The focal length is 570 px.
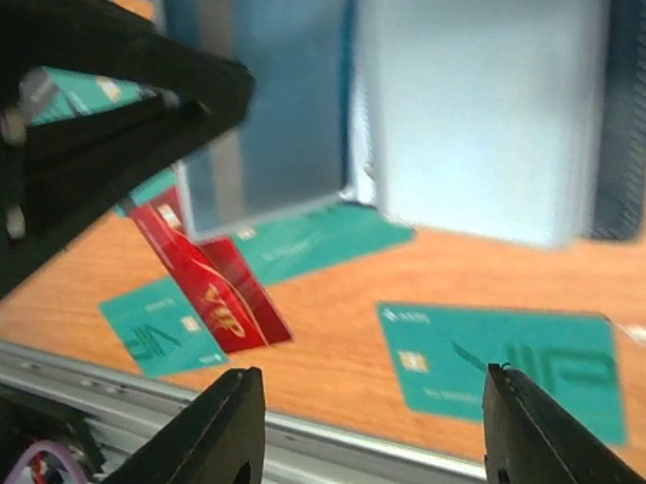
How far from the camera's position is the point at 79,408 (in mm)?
431

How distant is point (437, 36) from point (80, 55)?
8.4 centimetres

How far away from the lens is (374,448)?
10.77 inches

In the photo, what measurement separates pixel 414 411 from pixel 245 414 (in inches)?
6.35

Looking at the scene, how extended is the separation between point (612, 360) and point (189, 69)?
0.494 feet

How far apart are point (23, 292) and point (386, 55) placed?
0.334 meters

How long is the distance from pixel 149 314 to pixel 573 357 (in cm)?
22.1

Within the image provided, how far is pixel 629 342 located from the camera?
0.551 ft

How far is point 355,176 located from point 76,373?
0.312m

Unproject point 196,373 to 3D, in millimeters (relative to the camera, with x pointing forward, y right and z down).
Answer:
(318, -68, 71)

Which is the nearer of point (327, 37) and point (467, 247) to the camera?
point (327, 37)

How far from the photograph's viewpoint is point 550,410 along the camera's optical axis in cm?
7.5

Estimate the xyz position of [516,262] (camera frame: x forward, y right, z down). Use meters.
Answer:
(0.176, 0.061, 0.007)

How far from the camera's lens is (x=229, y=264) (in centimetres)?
25.5

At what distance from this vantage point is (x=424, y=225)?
0.557 ft

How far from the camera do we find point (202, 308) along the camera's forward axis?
284 millimetres

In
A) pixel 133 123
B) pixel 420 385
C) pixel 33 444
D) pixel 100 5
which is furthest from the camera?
pixel 33 444

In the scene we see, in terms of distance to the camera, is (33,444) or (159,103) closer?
(159,103)

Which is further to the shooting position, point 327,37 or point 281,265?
point 281,265

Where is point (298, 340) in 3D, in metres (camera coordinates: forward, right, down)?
(0.256, -0.010, 0.043)

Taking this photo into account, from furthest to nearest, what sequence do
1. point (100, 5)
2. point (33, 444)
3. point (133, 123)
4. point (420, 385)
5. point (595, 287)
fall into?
1. point (33, 444)
2. point (420, 385)
3. point (595, 287)
4. point (133, 123)
5. point (100, 5)

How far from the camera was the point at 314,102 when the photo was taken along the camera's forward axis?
16.4 cm

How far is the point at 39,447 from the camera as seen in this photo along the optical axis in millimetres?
455
